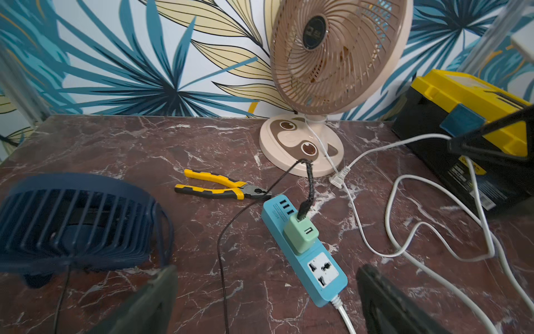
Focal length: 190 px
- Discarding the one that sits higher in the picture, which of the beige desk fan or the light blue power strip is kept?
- The light blue power strip.
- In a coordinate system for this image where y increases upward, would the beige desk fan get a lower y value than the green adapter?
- No.
